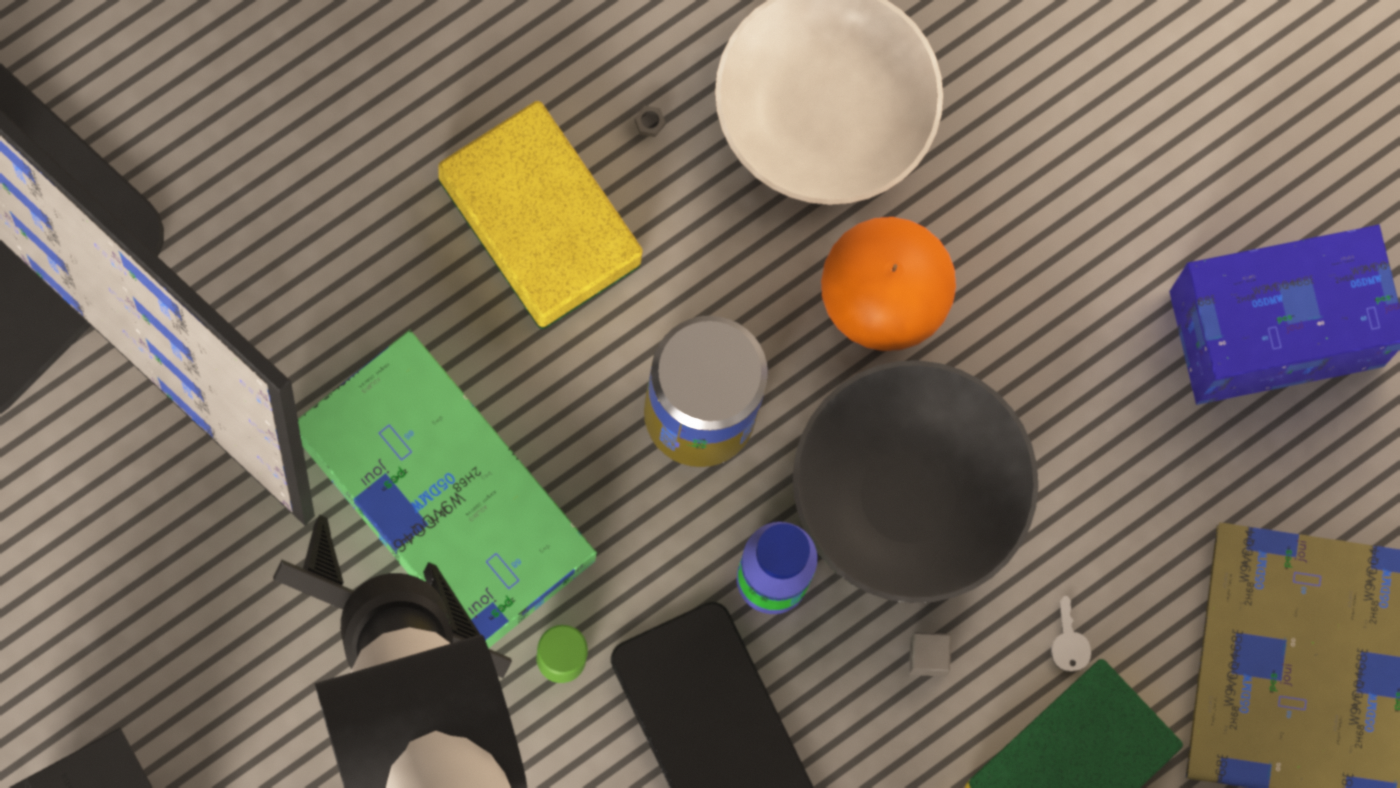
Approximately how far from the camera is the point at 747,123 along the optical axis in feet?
9.400

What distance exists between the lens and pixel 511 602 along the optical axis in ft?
9.110

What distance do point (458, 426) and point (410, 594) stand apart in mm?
344

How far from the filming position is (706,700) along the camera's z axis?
9.178ft

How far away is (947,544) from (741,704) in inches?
6.09

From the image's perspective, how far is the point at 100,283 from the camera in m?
2.519

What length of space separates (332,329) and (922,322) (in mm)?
348

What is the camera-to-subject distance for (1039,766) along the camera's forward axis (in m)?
2.779

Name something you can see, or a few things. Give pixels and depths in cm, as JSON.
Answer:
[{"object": "box", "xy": [444, 487], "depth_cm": 278.8}, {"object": "cylinder", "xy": [562, 653], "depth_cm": 277.1}]

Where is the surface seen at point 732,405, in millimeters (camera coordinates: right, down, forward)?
(18, 6, 2717)

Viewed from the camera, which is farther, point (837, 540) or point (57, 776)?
point (837, 540)

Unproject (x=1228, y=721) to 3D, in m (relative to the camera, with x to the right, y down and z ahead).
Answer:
(0.308, 0.191, 2.808)

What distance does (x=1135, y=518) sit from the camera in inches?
111.79

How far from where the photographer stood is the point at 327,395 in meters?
2.797

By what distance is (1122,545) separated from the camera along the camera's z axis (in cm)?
283.6

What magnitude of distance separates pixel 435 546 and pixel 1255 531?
482mm
